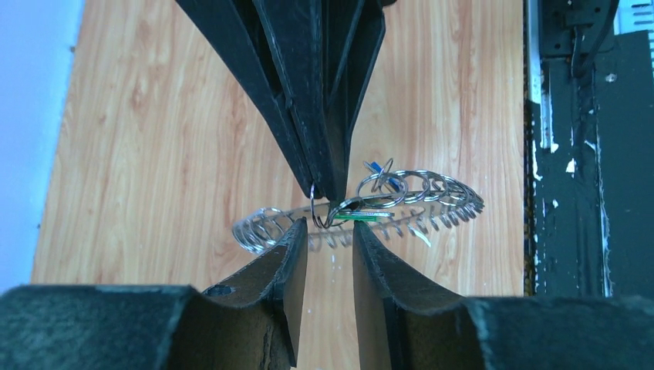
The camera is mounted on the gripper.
(1) Which side of the fingers is the green key at (363, 217) on, and how far over? Use a full sentence.
Solution: Compared with the fingertips, the green key at (363, 217) sits off to the side by 1.5 cm right.
